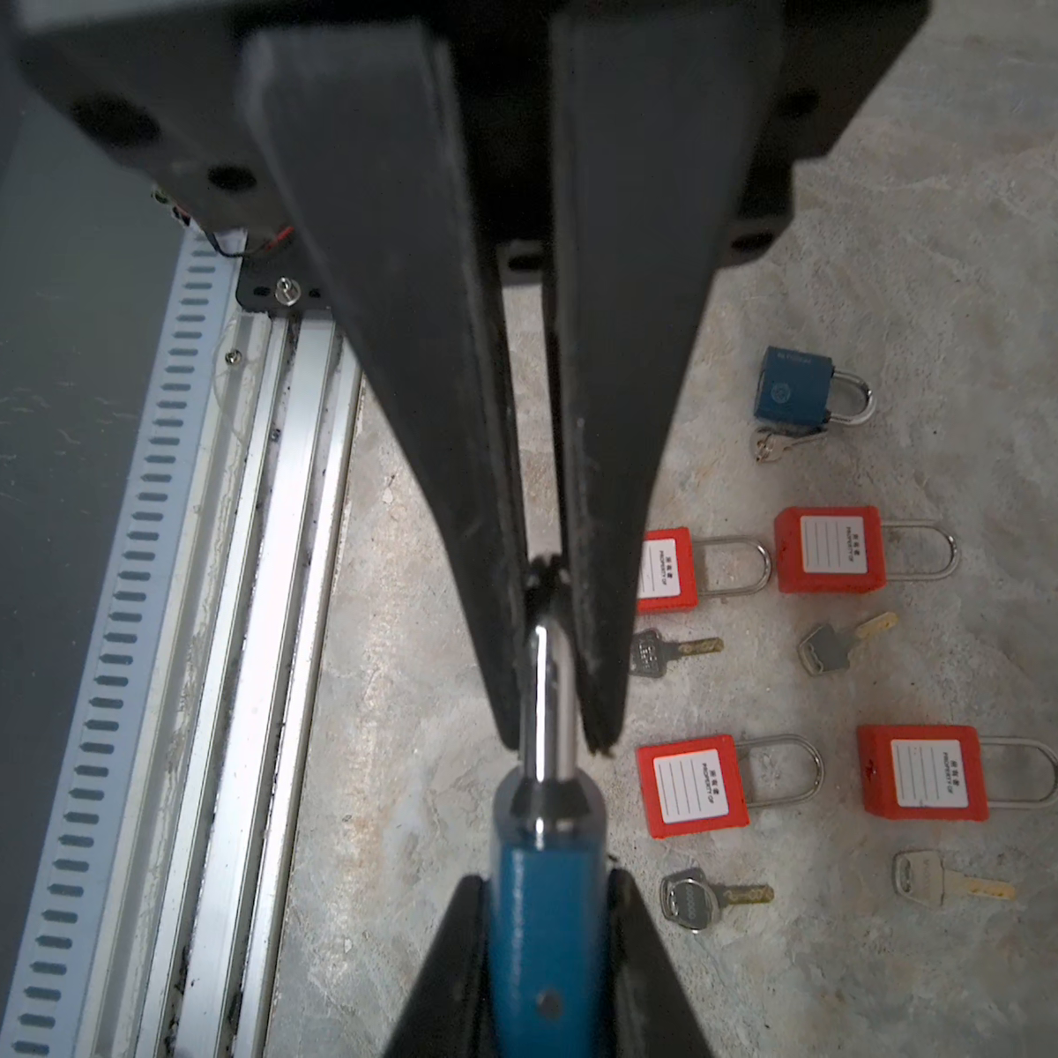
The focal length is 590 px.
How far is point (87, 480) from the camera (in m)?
0.355
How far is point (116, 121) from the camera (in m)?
0.062
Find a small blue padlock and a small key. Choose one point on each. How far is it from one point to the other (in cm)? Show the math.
Small blue padlock: at (798, 376), depth ≈ 32.2 cm
Small key: at (927, 879), depth ≈ 27.8 cm
Gap in the image plane ≈ 23.6 cm
Depth gap = 32.2 - 27.8 = 4.4 cm
Total distance = √(gap in the image plane² + depth gap²) = √(23.6² + 4.4²) = 24.0 cm
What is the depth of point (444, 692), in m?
0.316
